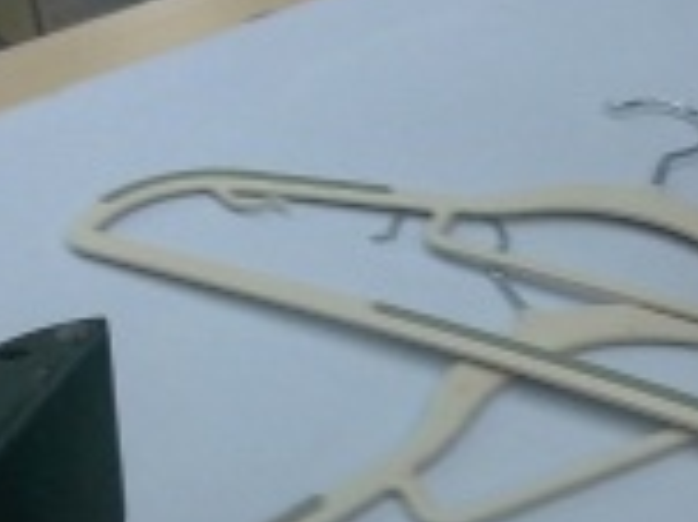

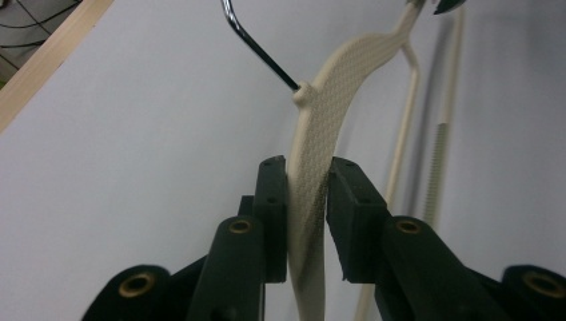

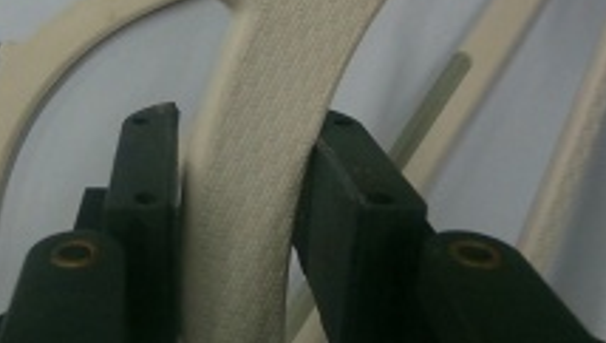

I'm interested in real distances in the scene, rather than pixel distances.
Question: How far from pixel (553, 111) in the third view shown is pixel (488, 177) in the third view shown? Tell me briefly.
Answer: The distance is about 0.028 m.

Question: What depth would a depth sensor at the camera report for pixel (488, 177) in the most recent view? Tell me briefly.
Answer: Maybe 0.182 m.

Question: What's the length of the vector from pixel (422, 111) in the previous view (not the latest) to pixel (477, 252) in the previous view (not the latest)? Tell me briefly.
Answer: Around 0.105 m.

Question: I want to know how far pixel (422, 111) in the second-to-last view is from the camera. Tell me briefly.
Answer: The depth is 0.221 m.

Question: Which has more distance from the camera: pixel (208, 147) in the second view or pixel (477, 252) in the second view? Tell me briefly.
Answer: Pixel (208, 147) in the second view is farther.

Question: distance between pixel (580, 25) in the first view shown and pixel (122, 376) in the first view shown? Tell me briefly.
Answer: Somewhere around 0.328 m.

